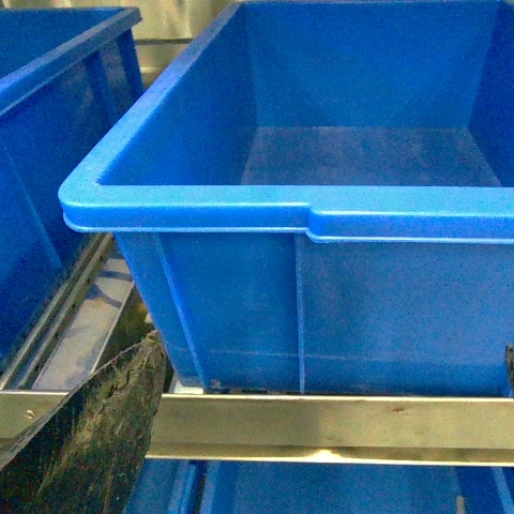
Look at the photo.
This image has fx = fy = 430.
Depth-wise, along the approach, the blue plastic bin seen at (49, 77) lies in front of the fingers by 30.8 cm.
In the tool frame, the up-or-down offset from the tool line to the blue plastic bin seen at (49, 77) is 2.5 cm up.
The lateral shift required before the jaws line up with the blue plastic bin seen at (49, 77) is 22.1 cm to the left.
